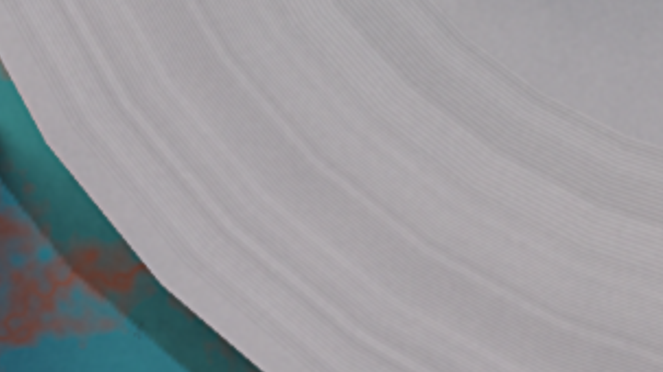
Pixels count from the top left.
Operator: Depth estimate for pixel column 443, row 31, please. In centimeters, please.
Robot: 13.6
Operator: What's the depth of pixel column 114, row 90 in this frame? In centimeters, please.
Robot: 11.7
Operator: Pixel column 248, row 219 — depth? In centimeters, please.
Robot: 11.4
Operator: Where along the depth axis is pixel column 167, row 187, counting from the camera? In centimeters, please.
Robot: 11.3
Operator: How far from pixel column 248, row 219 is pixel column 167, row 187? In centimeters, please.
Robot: 1.0
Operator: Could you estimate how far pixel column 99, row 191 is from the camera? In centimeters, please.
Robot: 11.1
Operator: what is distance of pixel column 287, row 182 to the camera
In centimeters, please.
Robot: 11.9
